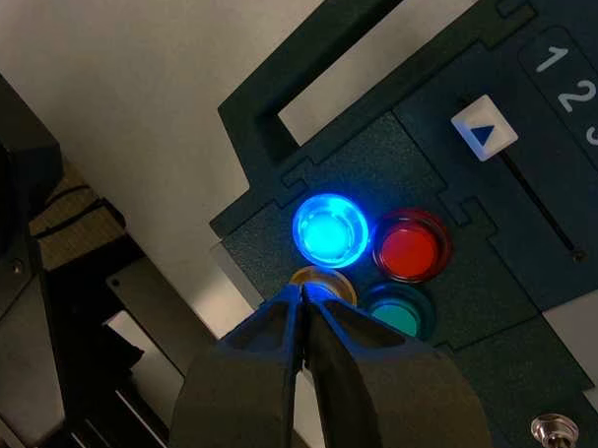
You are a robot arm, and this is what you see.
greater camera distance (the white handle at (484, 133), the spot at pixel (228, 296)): spot at pixel (228, 296)
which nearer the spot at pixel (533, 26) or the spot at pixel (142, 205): spot at pixel (533, 26)
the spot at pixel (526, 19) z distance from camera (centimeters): 14
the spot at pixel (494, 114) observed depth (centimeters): 14
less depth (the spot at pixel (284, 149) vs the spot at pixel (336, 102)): spot at pixel (284, 149)
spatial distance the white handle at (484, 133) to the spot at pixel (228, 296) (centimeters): 23
